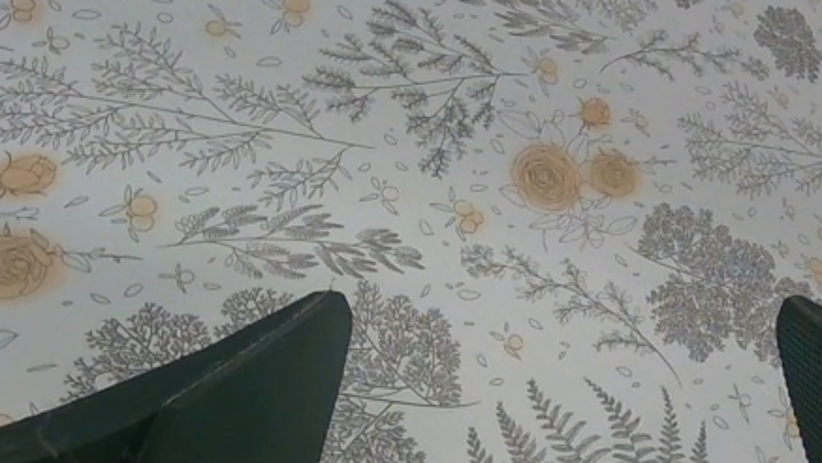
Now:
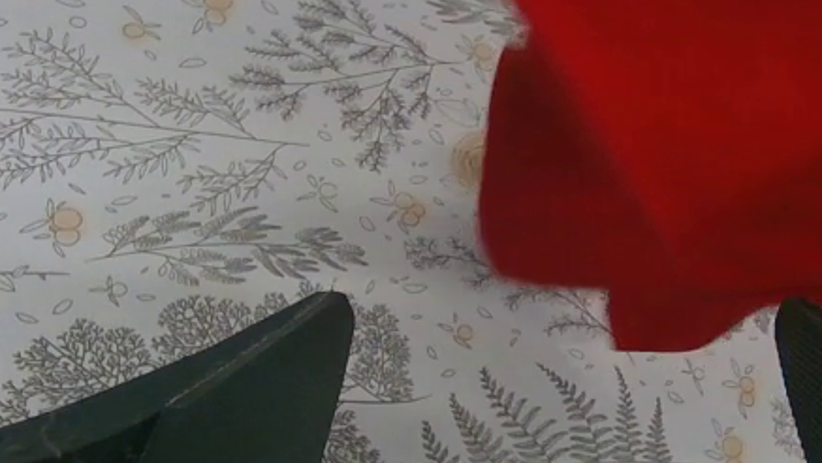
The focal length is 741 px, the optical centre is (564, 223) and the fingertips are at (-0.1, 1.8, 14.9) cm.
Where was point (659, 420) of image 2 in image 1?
[703, 444]
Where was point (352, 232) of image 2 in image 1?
[411, 235]
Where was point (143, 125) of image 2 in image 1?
[219, 119]
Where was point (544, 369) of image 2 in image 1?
[591, 384]
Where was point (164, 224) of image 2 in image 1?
[233, 217]
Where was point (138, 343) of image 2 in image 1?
[201, 330]
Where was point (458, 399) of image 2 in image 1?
[504, 408]
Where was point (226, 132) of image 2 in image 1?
[297, 131]
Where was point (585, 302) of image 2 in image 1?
[636, 320]
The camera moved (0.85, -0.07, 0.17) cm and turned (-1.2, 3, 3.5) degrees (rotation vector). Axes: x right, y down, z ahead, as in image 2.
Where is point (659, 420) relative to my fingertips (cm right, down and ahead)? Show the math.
Same point in image 1: (703, 444)
Lens distortion: small
With the camera's turn undone = (703, 444) rotated by (1.2, -3, -3.5) degrees = (675, 418)
Disparity in x = 675 − 659 = 16 px
Pixels from centre = 675 − 564 = 111 px
Depth = (focal length × move right − pixels from centre × move ahead) ÷ disparity = (741 × 0.85 − 111 × 0.17) ÷ 16 = (629.85 − 18.87) ÷ 16 = 610.98 ÷ 16 = 38.2 cm
Right of the camera = (x − centre x) × depth ÷ focal length = (659 − 564) × 38.2 ÷ 741 = 4.9 cm
Down from the camera = (y − centre y) × depth ÷ focal length = (420 − 223) × 38.2 ÷ 741 = 10.2 cm
Offset = (right, down, depth) − fingertips = (4.9, 10.2, 38.2) − (-0.1, 1.8, 14.9) = (5.0, 8.4, 23.3) cm
Between the fingers? no
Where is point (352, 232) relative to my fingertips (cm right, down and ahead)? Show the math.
Same point in image 1: (411, 235)
Lens distortion: small
With the camera's turn undone = (411, 235) rotated by (1.2, -3, -3.5) degrees = (371, 230)
Disparity in x = 371 − 352 = 19 px
Pixels from centre = 371 − 564 = -193 px
Depth = (focal length × move right − pixels from centre × move ahead) ÷ disparity = (741 × 0.85 − (-193) × 0.17) ÷ 19 = (629.85 − (-32.81)) ÷ 19 = 662.66 ÷ 19 = 34.9 cm
Right of the camera = (x − centre x) × depth ÷ focal length = (352 − 564) × 34.9 ÷ 741 = -10.0 cm
Down from the camera = (y − centre y) × depth ÷ focal length = (232 − 223) × 34.9 ÷ 741 = 0.4 cm
Offset = (right, down, depth) − fingertips = (-10.0, 0.4, 34.9) − (-0.1, 1.8, 14.9) = (-9.9, -1.4, 20.0) cm
Between the fingers? no
